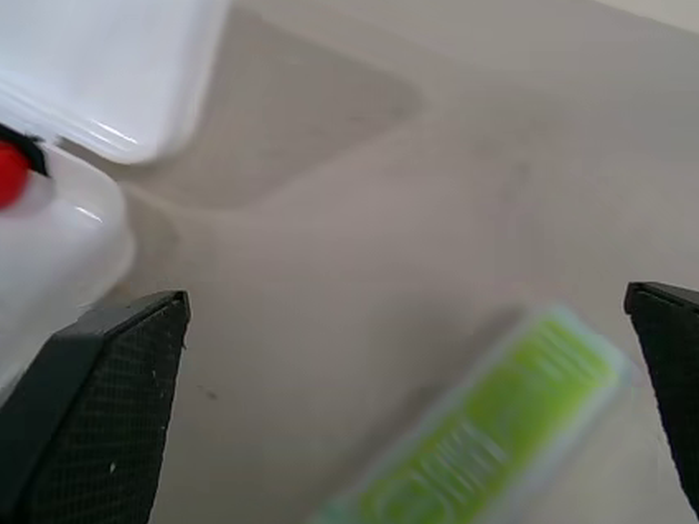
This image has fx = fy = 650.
- What's farther from the viewpoint: the spot at (205, 213) or the green marker at (440, 518)? Answer in a sentence.
- The spot at (205, 213) is farther.
- Tell me which of the spot at (93, 79) and the spot at (417, 157) sits nearer to the lens. Tell me briefly.
- Going with the spot at (93, 79).
- In this picture, how far from the camera is the spot at (467, 188), in m? Answer in a sentence.
- The spot at (467, 188) sits about 0.20 m away.
